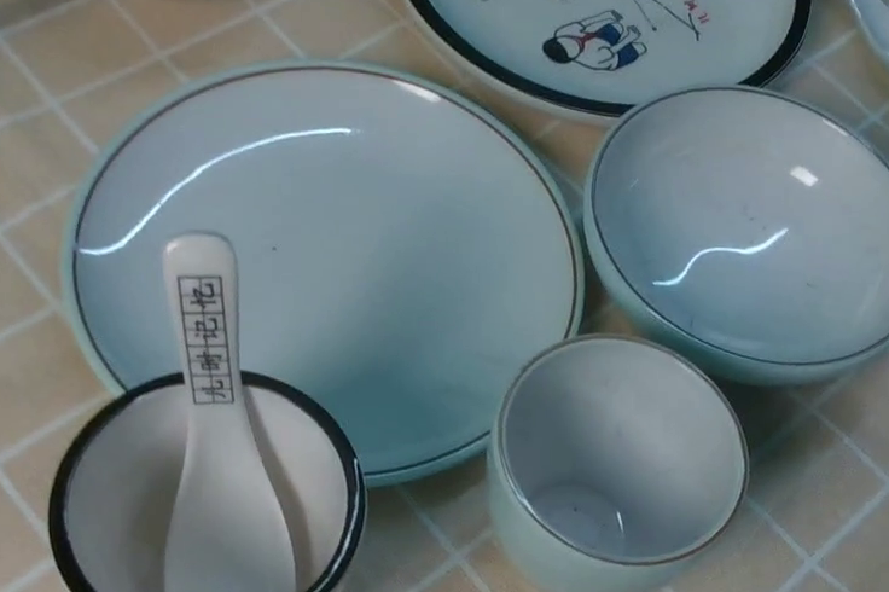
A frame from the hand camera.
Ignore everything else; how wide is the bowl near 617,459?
around 71mm
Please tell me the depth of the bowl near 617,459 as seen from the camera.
around 364mm
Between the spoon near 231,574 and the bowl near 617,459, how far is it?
around 129mm
